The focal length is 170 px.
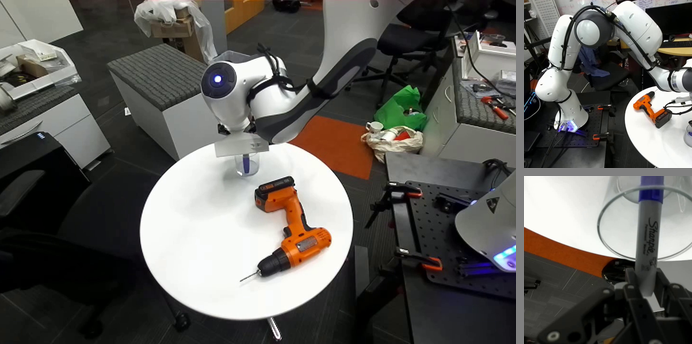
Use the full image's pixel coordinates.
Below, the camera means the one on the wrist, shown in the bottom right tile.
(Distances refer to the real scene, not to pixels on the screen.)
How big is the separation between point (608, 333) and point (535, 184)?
397.7cm

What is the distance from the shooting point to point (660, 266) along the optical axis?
1.189 metres

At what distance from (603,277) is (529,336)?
4.554 metres

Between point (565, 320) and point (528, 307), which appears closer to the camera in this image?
point (565, 320)

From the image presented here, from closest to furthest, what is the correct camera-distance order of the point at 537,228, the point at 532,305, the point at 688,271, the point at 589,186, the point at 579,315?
the point at 579,315
the point at 589,186
the point at 537,228
the point at 688,271
the point at 532,305

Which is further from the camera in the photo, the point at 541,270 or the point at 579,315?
the point at 541,270

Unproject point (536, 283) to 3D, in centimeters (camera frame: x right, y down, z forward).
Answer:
(-89.5, 29.0, 215.9)

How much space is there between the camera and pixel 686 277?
3.297ft

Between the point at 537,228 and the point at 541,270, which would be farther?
the point at 541,270

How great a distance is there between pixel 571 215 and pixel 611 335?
4.092 metres

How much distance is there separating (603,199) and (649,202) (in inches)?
3.52

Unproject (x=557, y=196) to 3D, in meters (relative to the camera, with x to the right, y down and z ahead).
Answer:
(-0.064, -0.082, 0.221)

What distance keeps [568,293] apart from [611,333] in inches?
76.78

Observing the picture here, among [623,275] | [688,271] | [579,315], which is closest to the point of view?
[579,315]

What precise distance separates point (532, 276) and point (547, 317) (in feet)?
5.253

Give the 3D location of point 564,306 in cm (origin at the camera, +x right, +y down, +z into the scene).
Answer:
(-69.5, 74.9, 277.1)

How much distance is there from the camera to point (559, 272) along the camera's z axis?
1.945 metres

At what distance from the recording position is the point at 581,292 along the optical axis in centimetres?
228.3

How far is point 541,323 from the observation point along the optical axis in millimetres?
3734

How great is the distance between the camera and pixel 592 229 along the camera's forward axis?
0.858 ft

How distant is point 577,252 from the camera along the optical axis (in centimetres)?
157.9

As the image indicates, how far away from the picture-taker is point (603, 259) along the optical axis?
1611 mm

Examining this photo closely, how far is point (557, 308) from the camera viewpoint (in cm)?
286.9
